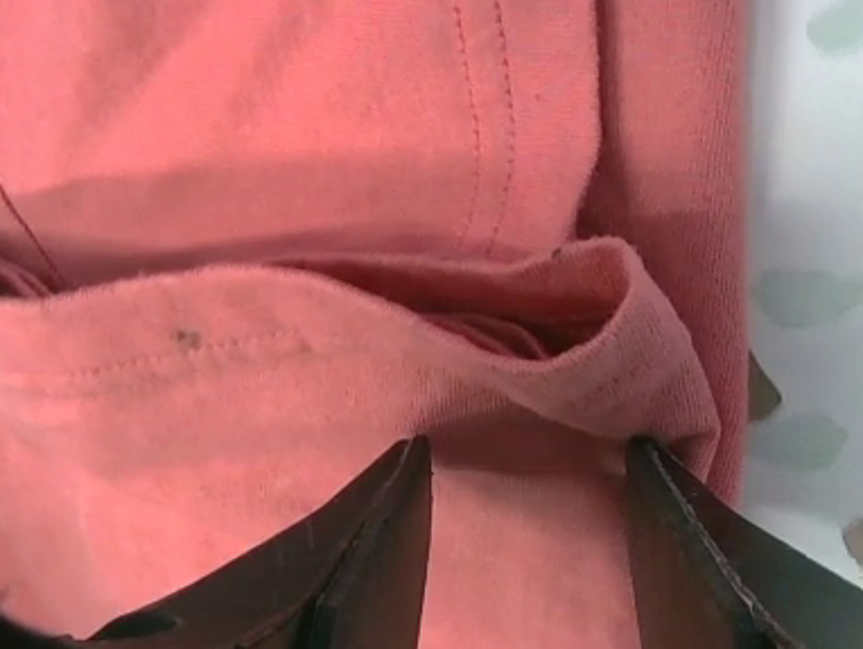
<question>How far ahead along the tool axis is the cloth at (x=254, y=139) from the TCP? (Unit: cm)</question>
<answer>4.4</answer>
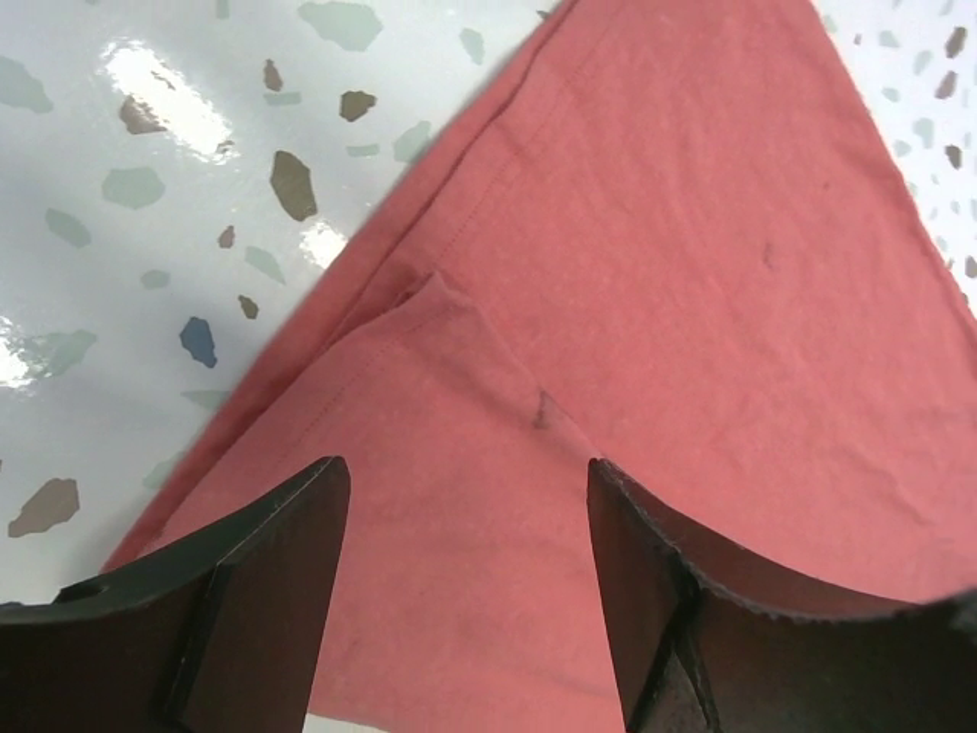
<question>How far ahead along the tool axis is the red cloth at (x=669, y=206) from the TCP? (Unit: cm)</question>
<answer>14.0</answer>
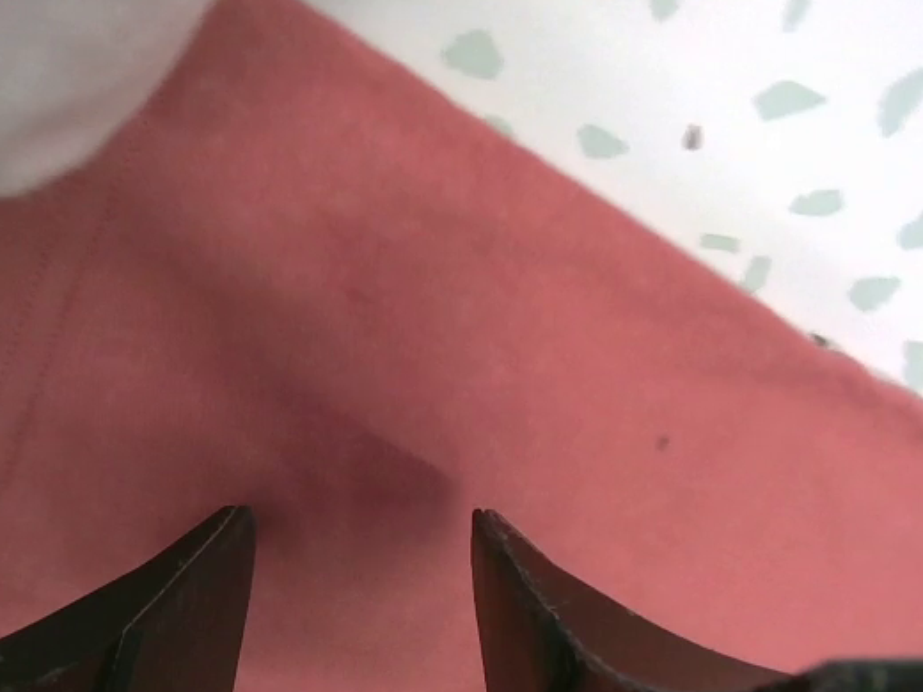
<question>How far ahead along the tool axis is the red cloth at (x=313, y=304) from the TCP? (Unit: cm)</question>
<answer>3.1</answer>
